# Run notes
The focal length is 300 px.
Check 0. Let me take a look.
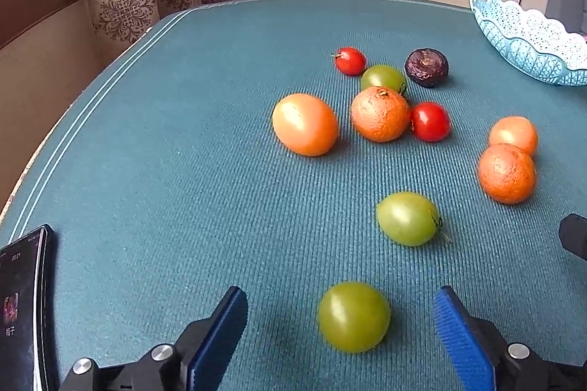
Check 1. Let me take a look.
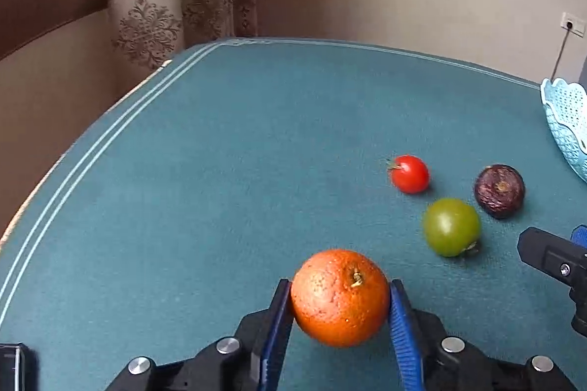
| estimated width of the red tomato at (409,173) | 2.9 centimeters |
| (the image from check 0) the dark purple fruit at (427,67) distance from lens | 24.4 centimeters |
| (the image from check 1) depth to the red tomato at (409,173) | 19.9 centimeters |
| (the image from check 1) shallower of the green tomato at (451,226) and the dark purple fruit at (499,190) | the green tomato |
